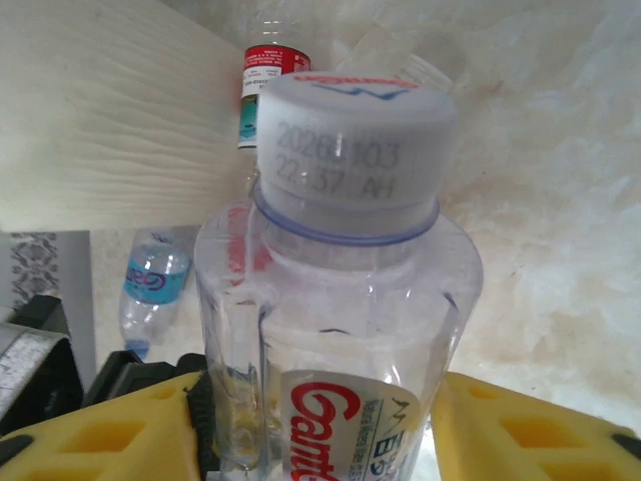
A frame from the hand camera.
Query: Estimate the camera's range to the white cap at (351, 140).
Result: The camera is 68 mm from the white cap at (351, 140).
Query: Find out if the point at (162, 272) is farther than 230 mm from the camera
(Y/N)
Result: Y
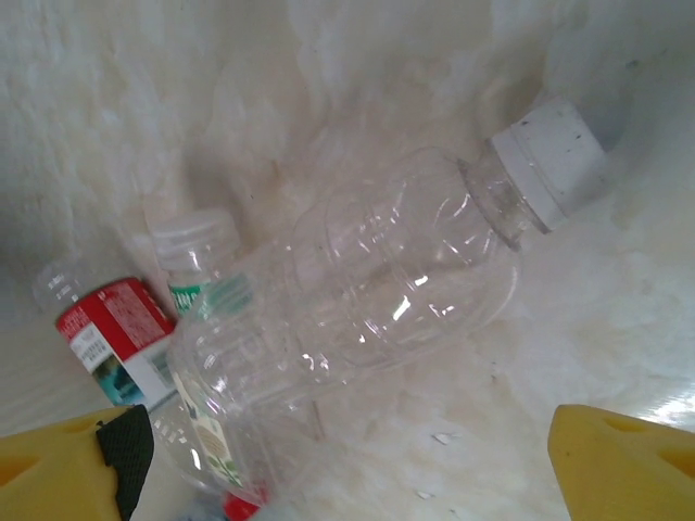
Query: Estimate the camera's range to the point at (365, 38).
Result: The camera is 151 mm from the point at (365, 38).
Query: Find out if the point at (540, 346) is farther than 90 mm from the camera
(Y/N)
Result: Y
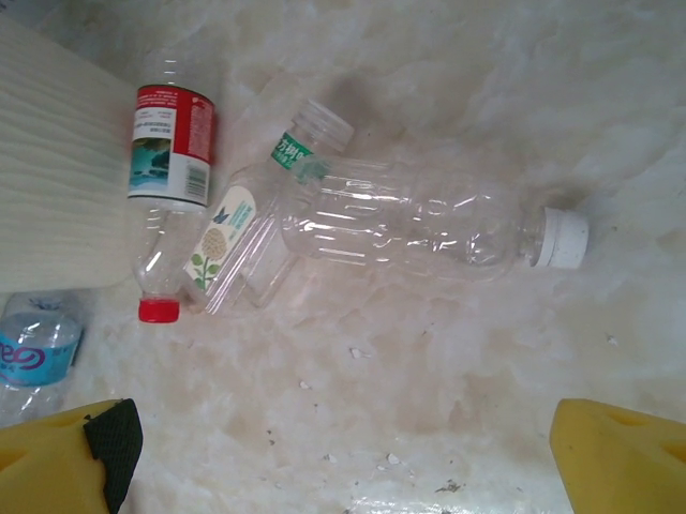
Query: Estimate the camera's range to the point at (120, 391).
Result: The camera is 426 mm from the point at (120, 391).
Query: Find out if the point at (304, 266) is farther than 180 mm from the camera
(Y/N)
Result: Y
